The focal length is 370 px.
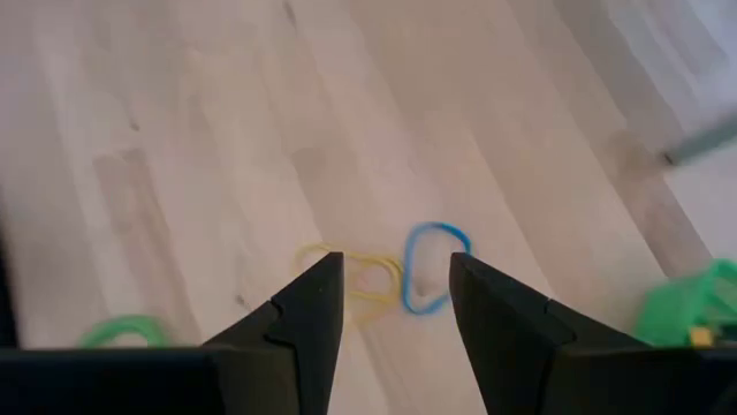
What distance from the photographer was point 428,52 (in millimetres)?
316

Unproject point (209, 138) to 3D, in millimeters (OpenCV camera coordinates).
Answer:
(-115, -49, 272)

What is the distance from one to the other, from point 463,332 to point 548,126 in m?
0.268

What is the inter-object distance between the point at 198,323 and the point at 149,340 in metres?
0.029

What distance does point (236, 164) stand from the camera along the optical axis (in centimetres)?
26.9

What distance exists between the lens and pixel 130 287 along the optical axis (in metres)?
0.239

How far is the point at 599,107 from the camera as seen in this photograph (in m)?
0.323

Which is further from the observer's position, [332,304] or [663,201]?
[663,201]

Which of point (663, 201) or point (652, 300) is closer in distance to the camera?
point (652, 300)

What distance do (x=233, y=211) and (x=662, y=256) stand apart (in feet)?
1.078

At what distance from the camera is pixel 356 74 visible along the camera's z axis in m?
0.302

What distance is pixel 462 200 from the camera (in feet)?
0.930

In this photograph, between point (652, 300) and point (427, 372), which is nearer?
point (427, 372)

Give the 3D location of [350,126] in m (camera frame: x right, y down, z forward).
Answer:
(-0.013, -0.061, 0.288)

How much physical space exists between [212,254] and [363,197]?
110mm

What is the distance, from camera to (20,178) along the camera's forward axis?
249mm

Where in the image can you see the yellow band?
(359, 277)

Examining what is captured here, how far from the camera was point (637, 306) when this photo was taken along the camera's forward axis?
0.277m
